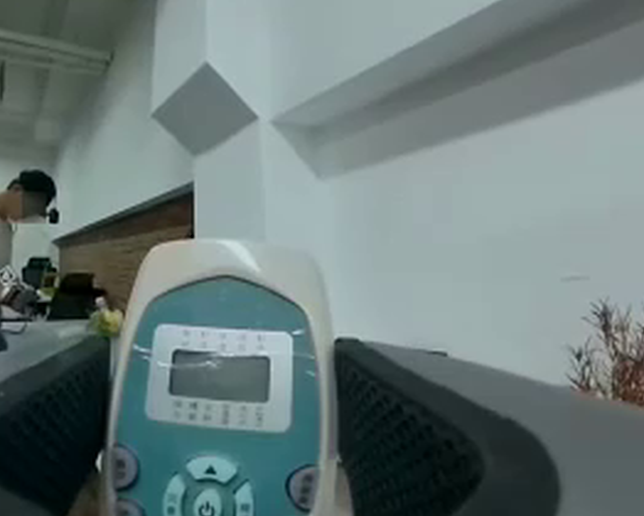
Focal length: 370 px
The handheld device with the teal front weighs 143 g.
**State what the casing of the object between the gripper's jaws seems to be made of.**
It seems to be made of plastic.

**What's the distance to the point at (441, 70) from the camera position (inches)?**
29.4 in

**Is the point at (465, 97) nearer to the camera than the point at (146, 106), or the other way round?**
The point at (465, 97)

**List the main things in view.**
Remote control, gripper jaws, person, plant, white walls

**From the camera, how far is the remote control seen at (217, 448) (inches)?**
3.3 in

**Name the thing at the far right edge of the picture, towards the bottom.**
A reddish-brown, twiggy plant

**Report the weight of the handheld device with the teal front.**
The handheld device with the teal front weighs 143 g.

